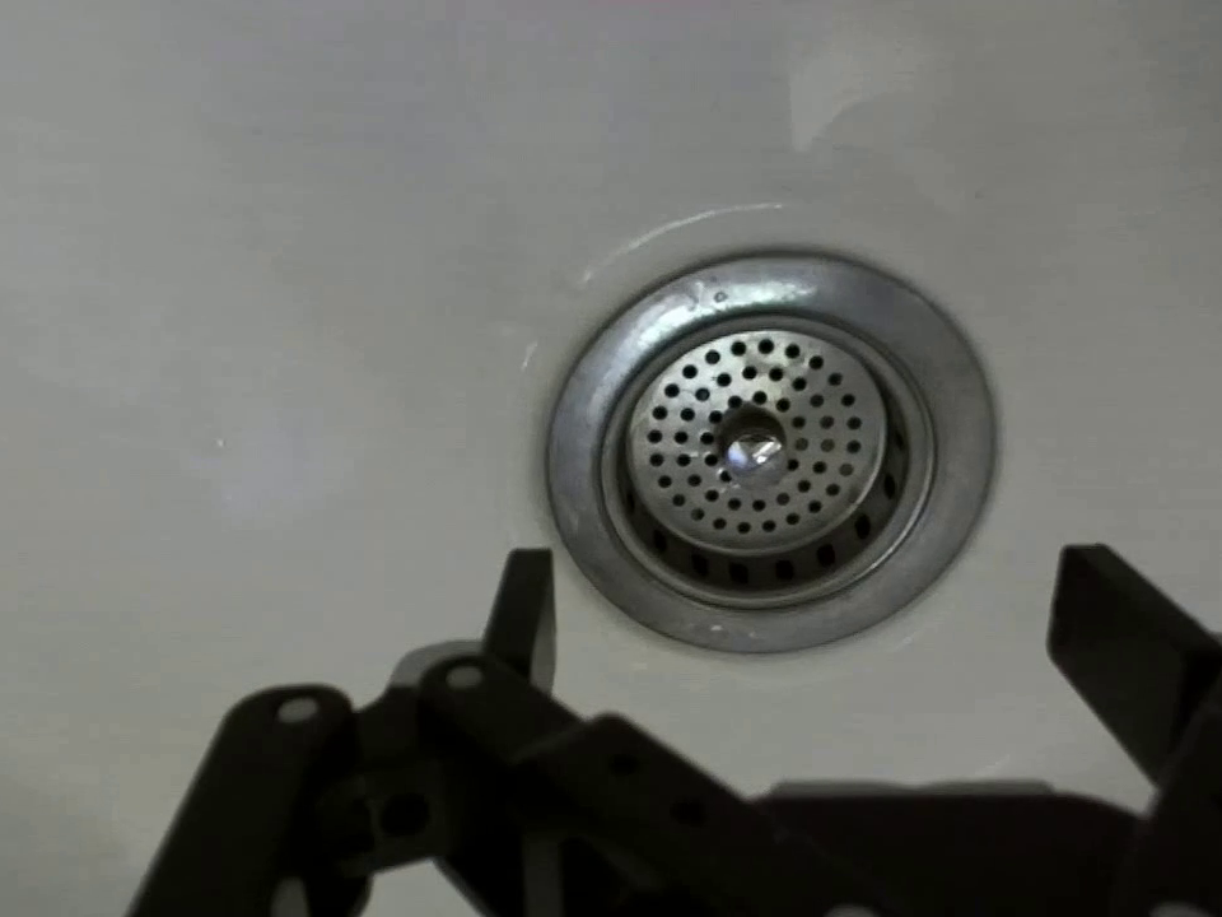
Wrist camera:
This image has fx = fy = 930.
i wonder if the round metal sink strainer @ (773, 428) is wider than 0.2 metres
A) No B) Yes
A)

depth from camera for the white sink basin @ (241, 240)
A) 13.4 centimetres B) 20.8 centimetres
B)

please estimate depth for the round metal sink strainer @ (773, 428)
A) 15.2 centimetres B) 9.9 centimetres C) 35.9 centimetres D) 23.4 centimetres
D)

